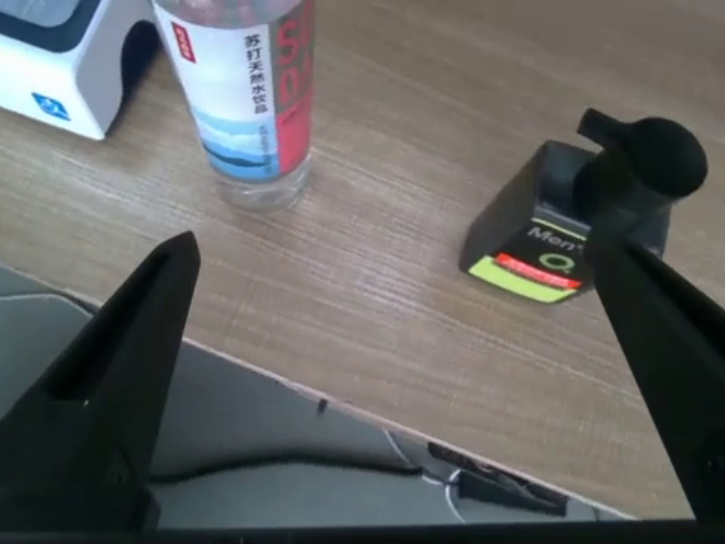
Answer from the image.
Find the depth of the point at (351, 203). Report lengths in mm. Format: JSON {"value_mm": 301}
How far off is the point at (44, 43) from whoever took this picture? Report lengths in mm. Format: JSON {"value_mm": 238}
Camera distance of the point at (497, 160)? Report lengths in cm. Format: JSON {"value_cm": 32.1}
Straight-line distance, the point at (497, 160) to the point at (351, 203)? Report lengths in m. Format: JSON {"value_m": 0.101}
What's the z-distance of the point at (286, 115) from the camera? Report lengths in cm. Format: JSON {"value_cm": 20.3}
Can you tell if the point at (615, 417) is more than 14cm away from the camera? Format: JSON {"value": true}
